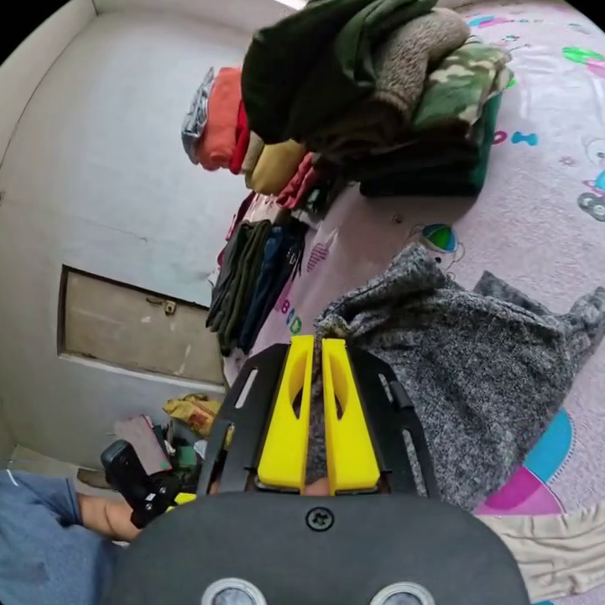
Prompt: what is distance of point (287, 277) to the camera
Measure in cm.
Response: Point (287, 277) sits about 91.3 centimeters away.

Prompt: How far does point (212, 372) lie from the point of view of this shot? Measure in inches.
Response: Depth: 125.8 inches.

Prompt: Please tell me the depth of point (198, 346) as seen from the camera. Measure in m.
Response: Close to 2.950 meters.

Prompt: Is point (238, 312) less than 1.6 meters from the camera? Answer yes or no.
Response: yes

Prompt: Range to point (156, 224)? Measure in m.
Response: Somewhere near 2.137 meters.

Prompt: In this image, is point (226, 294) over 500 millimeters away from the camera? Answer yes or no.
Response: yes

